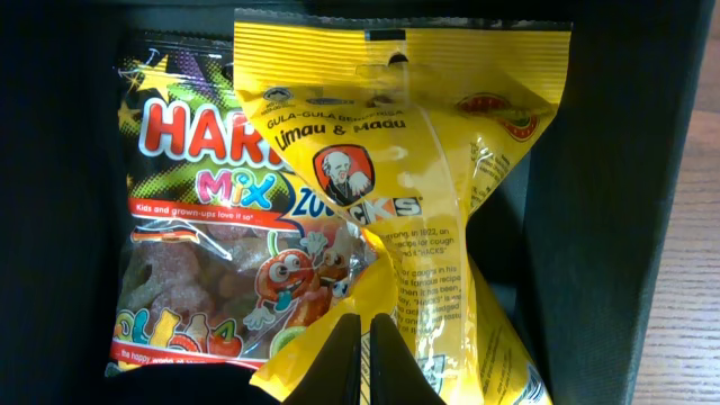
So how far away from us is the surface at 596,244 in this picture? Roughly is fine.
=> 112mm.
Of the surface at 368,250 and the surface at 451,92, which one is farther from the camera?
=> The surface at 368,250.
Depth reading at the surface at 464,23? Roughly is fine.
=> 120mm.
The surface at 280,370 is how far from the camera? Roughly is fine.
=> 116mm.
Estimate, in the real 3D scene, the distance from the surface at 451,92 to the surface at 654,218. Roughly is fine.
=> 68mm.
